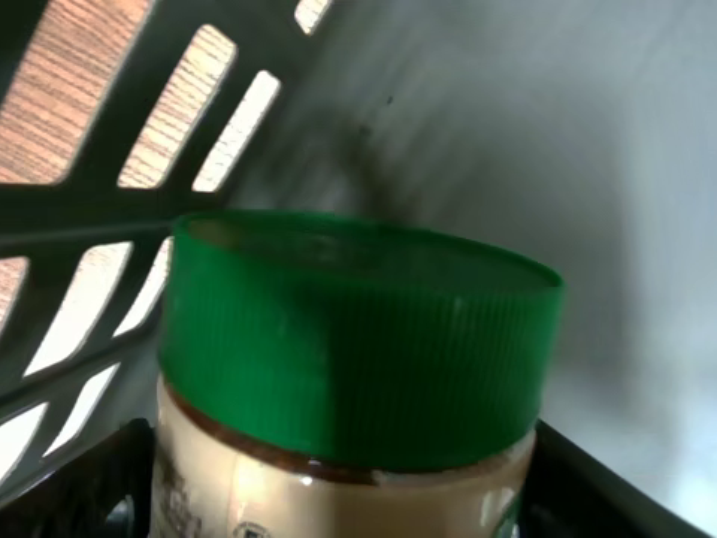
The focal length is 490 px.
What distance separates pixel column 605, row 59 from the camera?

About 4.3 inches

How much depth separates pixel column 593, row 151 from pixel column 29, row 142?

About 1.4 inches

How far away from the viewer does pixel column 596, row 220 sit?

About 4.6 inches

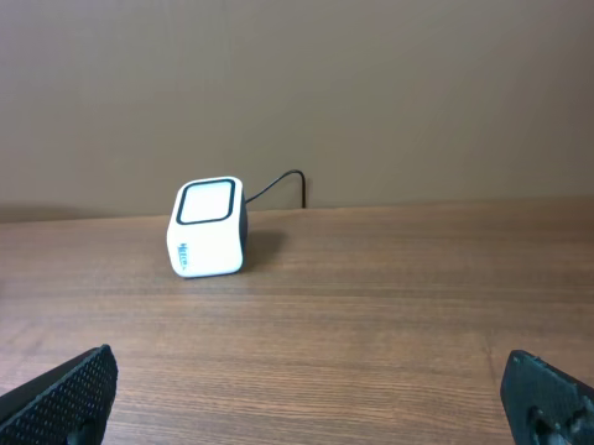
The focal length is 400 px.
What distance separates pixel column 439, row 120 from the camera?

About 21.7 inches

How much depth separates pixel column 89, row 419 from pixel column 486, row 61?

About 16.5 inches

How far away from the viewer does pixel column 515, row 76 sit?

About 20.0 inches

